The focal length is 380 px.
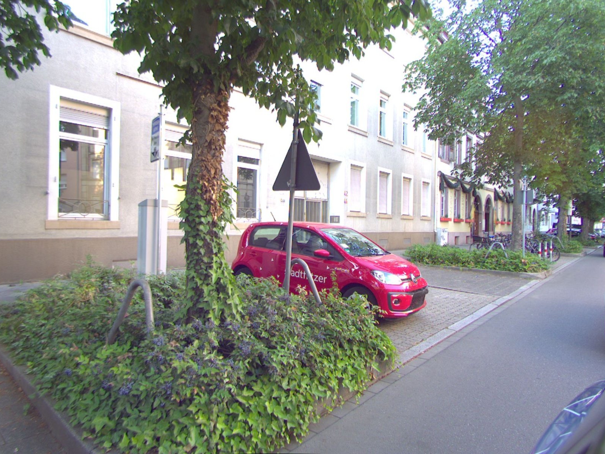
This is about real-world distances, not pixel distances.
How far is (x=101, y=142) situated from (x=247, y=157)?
5988 millimetres

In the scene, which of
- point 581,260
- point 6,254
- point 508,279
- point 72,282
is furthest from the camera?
point 581,260

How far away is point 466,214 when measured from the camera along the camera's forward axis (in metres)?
27.4

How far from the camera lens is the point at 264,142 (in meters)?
11.6

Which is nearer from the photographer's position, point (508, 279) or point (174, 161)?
point (508, 279)

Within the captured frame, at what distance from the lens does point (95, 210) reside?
8086mm

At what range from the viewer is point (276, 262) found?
6538 millimetres

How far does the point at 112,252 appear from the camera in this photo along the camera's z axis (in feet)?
26.8

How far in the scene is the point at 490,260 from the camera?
12.6 meters

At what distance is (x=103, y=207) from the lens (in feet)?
27.0

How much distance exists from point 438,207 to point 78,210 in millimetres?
20012

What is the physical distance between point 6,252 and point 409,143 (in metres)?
18.5

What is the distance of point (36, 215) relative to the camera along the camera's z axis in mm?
7059

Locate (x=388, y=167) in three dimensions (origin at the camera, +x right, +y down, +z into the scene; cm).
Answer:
(407, -273, 1827)

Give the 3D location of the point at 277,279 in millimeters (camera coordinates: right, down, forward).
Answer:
(-444, 867, 6511)

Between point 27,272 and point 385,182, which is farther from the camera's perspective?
point 385,182

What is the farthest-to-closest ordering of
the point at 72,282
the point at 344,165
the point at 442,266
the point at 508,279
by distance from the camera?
the point at 344,165, the point at 442,266, the point at 508,279, the point at 72,282

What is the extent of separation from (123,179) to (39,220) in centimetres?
192

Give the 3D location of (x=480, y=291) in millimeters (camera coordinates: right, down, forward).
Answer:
(3986, 1408, 8824)

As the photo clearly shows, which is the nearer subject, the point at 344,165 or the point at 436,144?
the point at 344,165

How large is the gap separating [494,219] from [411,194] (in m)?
16.7

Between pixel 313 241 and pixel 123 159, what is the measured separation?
15.9 feet

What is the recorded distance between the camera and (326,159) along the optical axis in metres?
15.3
